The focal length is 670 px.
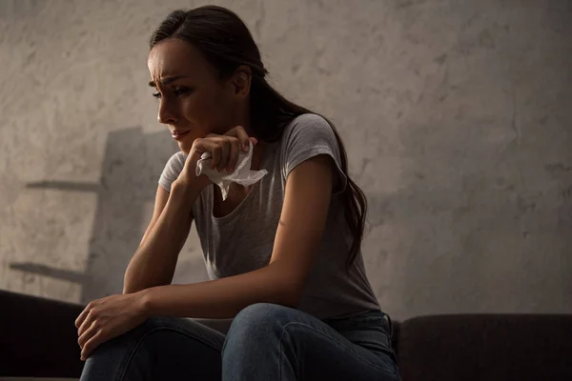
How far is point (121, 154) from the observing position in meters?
2.40

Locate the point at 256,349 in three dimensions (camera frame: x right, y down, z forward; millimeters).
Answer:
(-36, 199, 845)

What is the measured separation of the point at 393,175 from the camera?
79.1 inches

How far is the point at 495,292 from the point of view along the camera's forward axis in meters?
1.87

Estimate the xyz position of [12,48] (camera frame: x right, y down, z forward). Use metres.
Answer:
(-1.07, -0.56, 2.64)

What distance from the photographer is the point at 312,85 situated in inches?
84.5

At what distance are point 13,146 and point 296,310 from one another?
201cm

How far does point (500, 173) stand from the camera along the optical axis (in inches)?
75.1

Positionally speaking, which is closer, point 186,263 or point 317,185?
point 317,185

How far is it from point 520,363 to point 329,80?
105cm

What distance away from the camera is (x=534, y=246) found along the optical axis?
185cm

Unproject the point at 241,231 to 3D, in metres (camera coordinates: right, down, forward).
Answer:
(-0.08, 0.08, 1.23)

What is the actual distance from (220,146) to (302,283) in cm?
29

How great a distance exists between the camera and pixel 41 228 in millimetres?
2492

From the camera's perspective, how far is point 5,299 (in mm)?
1742

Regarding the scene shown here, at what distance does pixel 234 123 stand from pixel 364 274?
381mm

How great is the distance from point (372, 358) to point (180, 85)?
0.59 meters

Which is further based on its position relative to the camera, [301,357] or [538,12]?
[538,12]

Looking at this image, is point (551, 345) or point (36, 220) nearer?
point (551, 345)

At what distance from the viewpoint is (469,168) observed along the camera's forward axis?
1936mm

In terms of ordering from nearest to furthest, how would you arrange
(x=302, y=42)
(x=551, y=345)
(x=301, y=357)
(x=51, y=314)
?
(x=301, y=357), (x=551, y=345), (x=51, y=314), (x=302, y=42)

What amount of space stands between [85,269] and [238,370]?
1680 millimetres

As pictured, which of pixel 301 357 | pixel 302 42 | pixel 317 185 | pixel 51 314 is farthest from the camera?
pixel 302 42
